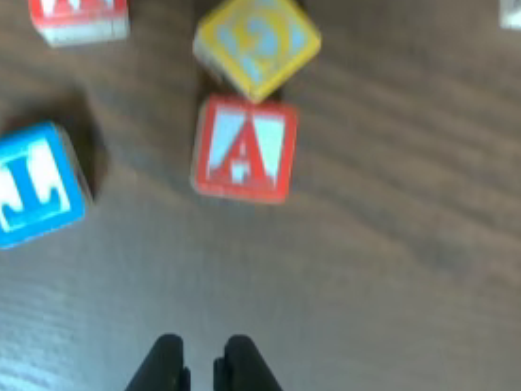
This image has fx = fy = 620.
Turned a quarter turn counterclockwise, would the yellow cube at column 259, row 36 sit above the blue-faced cube at column 25, row 170 in the picture?
Yes.

If someone behind the camera can't find the yellow cube at column 259, row 36, should I say check to the right or left of the blue-faced cube at column 25, row 170?
Right.

